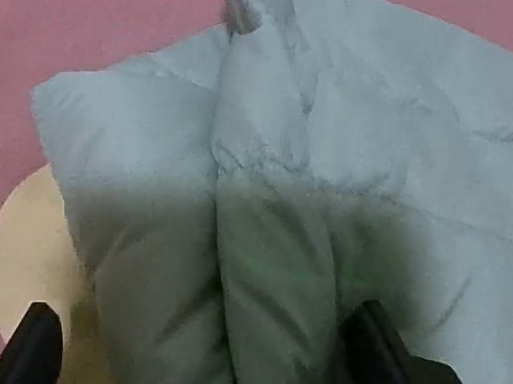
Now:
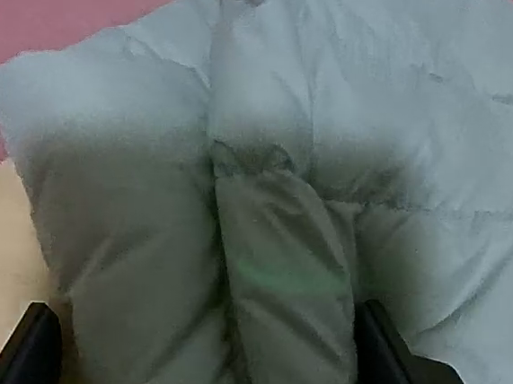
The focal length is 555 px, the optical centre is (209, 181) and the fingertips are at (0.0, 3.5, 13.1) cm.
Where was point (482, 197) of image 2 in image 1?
[462, 219]
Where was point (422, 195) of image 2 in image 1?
[406, 210]
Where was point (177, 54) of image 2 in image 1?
[195, 77]
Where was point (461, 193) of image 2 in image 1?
[442, 213]
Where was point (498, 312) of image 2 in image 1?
[482, 322]
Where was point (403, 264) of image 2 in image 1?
[392, 270]
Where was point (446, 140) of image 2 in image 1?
[428, 165]
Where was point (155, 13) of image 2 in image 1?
[178, 44]
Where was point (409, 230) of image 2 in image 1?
[394, 240]
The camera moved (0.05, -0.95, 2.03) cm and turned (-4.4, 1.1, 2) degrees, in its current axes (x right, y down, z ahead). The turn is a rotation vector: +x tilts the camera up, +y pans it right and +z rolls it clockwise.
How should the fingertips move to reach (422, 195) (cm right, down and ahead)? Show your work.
Match in image 1: (406, 210)
Lens distortion: large, but it has little effect on this depth
Without the rotation = (406, 210) rotated by (4.4, -1.1, -2) degrees = (394, 161)
Disparity in y = 161 - 195 = -34 px
Pixels from centre = 161 - 181 = -20 px
Depth = (focal length * move down - pixels from centre * move ahead) / disparity = (555 * (-0.95) - (-20) * 2.03) / (-34) = (-527.25 - (-40.6)) / (-34) = -486.65 / (-34) = 14.3 cm
Right of the camera: about 5.8 cm
Down from the camera: about 0.4 cm
From the fingertips = (right, down, depth) - fingertips = (5.8, 0.4, 14.3) - (0.0, 3.5, 13.1) = (5.8, -3.1, 1.2) cm
Is that point where the fingertips would close? no
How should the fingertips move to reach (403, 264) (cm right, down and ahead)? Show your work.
Match in image 1: (392, 270)
Lens distortion: large, but it has little effect on this depth
Without the rotation = (392, 270) rotated by (4.4, -1.1, -2) degrees = (381, 220)
Disparity in y = 220 - 264 = -44 px
Pixels from centre = 220 - 181 = 39 px
Depth = (focal length * move down - pixels from centre * move ahead) / disparity = (555 * (-0.95) - 39 * 2.03) / (-44) = (-527.25 - 79.17) / (-44) = -606.42 / (-44) = 13.8 cm
Right of the camera: about 5.1 cm
Down from the camera: about 2.2 cm
From the fingertips = (right, down, depth) - fingertips = (5.1, 2.2, 13.8) - (0.0, 3.5, 13.1) = (5.1, -1.3, 0.7) cm
Is that point where the fingertips would close? no
